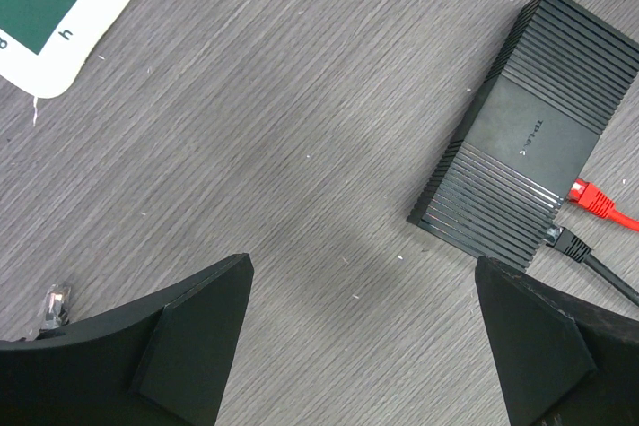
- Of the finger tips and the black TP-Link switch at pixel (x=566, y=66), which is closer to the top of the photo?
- the black TP-Link switch at pixel (x=566, y=66)
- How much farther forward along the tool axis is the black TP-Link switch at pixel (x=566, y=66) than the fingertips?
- around 10.5 cm
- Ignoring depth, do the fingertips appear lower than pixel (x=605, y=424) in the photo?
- no
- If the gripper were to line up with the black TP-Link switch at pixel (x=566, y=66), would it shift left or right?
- right
